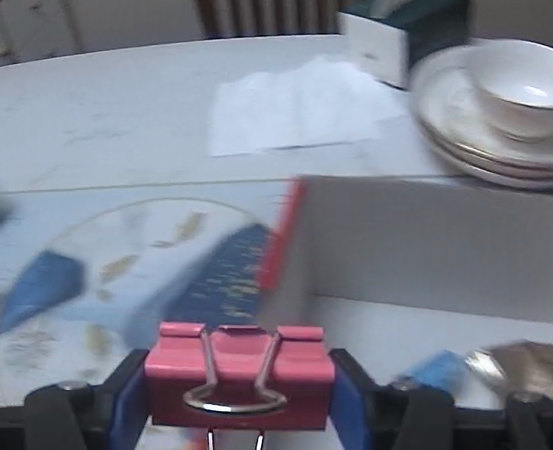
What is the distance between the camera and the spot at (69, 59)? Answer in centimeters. 75.9
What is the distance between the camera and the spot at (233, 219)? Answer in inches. 18.5
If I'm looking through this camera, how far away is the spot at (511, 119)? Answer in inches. 16.6
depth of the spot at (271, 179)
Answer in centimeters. 50.2
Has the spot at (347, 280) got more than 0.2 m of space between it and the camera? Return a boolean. True
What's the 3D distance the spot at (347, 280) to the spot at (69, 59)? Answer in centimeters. 59.0
